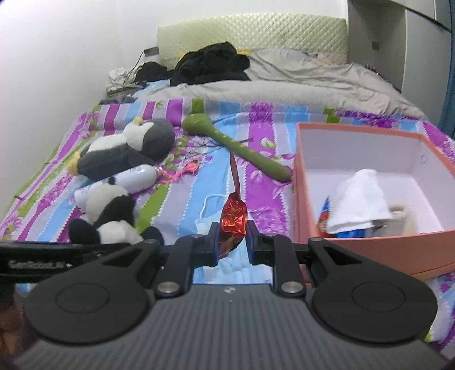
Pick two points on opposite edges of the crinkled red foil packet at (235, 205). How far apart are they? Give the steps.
Physical span ≈ 1.7 cm
Edges: (224, 204), (246, 207)
Span in pixels = √((246 - 224)² + (207 - 204)²) = 22 px
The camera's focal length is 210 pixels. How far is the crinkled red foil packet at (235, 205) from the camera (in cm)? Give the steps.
Depth = focal length · physical span / span in pixels = 210 · 1.7 / 22 = 16.2 cm
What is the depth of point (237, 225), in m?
0.147
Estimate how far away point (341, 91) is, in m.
0.753
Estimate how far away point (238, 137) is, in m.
0.621
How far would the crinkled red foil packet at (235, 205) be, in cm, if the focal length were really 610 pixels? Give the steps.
Depth = focal length · physical span / span in pixels = 610 · 1.7 / 22 = 47.1 cm
